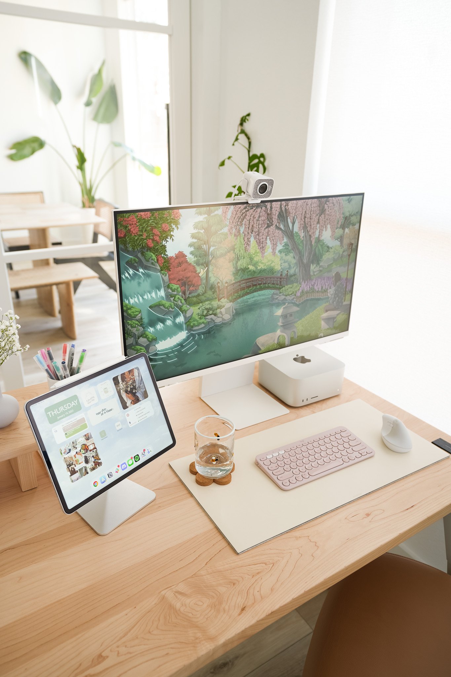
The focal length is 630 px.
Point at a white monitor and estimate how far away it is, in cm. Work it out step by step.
Pixel: (234, 280)
Edge pixels: (120, 308), (356, 252)
Size in the image = sqrt((356 - 120)^2 + (308 - 252)^2) = 243 px
True size ≈ 57.5 cm
Distance = focal length * true size / size in the image = 630 * 57.5 / 243 = 149.1 cm
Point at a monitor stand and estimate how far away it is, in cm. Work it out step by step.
Pixel: (239, 397)
Edge pixels: (200, 378), (282, 415)
Size in the image = sqrt((282 - 200)^2 + (415 - 378)^2) = 90 px
True size ≈ 23.9 cm
Distance = focal length * true size / size in the image = 630 * 23.9 / 90 = 167.3 cm
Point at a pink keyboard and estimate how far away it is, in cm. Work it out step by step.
Pixel: (312, 457)
Edge pixels: (264, 470), (366, 445)
Size in the image = sqrt((366 - 264)^2 + (470 - 445)^2) = 105 px
True size ≈ 24.2 cm
Distance = focal length * true size / size in the image = 630 * 24.2 / 105 = 145.2 cm
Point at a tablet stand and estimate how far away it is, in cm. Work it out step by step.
Pixel: (115, 505)
Edge pixels: (85, 521), (149, 489)
Size in the image = sqrt((149 - 85)^2 + (521 - 489)^2) = 72 px
True size ≈ 14.8 cm
Distance = focal length * true size / size in the image = 630 * 14.8 / 72 = 129.5 cm
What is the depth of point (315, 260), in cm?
161.4
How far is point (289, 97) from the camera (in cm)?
229.4
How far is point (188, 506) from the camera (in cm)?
130.7
